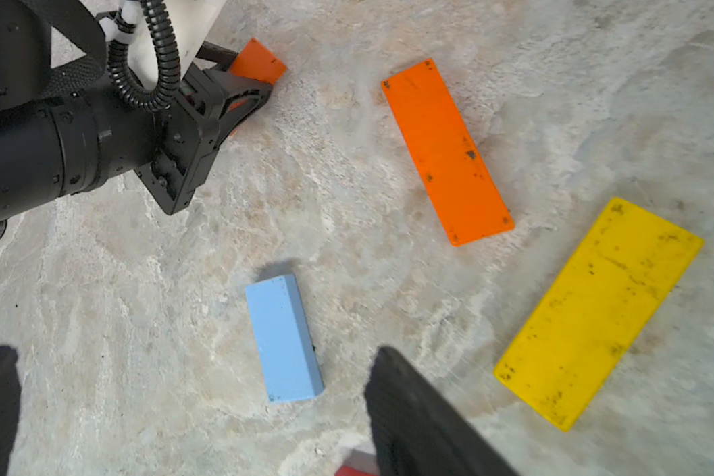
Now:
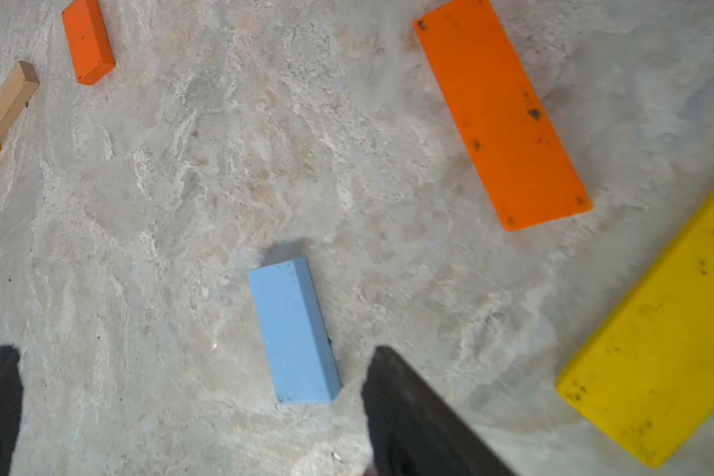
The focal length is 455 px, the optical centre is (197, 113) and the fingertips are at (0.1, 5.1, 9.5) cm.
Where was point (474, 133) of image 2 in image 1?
[427, 169]
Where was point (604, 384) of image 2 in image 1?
[527, 364]
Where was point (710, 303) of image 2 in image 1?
[596, 295]
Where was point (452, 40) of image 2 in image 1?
[411, 97]
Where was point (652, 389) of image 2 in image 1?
[560, 365]
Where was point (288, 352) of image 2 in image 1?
[278, 359]
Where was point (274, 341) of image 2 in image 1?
[266, 350]
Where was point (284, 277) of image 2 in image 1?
[277, 290]
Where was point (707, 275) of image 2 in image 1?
[594, 274]
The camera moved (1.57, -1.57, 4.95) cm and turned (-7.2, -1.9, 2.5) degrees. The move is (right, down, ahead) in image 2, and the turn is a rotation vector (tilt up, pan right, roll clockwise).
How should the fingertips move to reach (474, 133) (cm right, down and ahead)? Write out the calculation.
Match in image 1: (427, 169)
Lens distortion: small, but non-square pixels can throw off triangulation
Estimated depth ≈ 18.8 cm
Right of the camera = (x − centre x) × depth ÷ focal length = (474 − 197) × 18.8 ÷ 455 = 11.4 cm
Down from the camera = (y − centre y) × depth ÷ focal length = (133 − 113) × 18.8 ÷ 455 = 0.8 cm
Offset = (right, down, depth) − fingertips = (11.4, 0.8, 18.8) − (0.1, 5.1, 9.5) = (11.3, -4.3, 9.3) cm
Would the fingertips close on that exact spot? no
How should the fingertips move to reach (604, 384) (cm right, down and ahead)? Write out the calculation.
Match in image 1: (527, 364)
Lens distortion: small
With the camera's turn undone = (527, 364) rotated by (7.2, 1.9, -2.5) degrees = (540, 285)
Shift in y = 285 − 384 = -99 px
Pixels from centre = 285 − 113 = 172 px
Depth = (focal length × move down − pixels from centre × move ahead) ÷ shift = (455 × (-1.57) − 172 × 4.95) ÷ (-99) = (-714.35 − 851.4) ÷ (-99) = -1565.75 ÷ (-99) = 15.8 cm
Right of the camera ≈ 14.2 cm
Down from the camera ≈ 8.8 cm
Offset = (right, down, depth) − fingertips = (14.2, 8.8, 15.8) − (0.1, 5.1, 9.5) = (14.1, 3.7, 6.3) cm
Would the fingertips close on that exact spot? no
